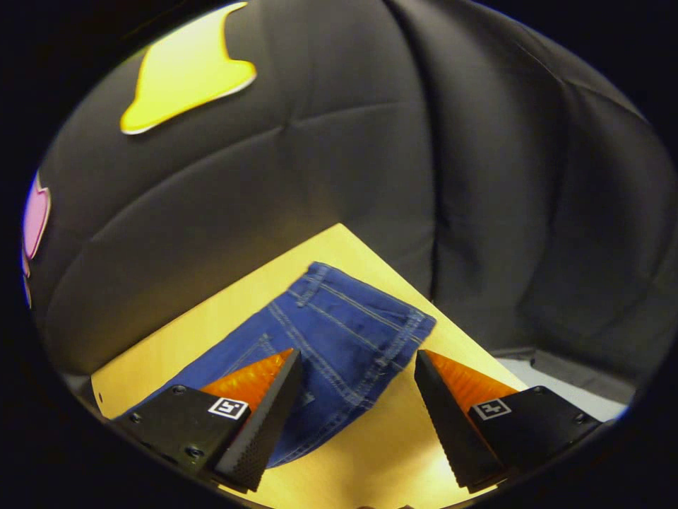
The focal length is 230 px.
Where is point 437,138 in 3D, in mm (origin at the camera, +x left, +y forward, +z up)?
(-201, 384, 278)

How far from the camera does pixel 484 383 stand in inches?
3.05

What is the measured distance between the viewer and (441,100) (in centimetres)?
31.9

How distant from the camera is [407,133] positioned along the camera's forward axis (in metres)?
0.33

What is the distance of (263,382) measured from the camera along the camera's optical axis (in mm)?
99

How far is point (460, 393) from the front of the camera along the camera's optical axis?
7.4 centimetres

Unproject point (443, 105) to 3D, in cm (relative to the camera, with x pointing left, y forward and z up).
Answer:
(-20.2, 32.5, 34.5)

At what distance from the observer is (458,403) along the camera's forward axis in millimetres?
66

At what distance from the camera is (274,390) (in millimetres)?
91

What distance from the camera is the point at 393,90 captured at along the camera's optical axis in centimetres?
26.1

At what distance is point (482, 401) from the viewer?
0.202ft
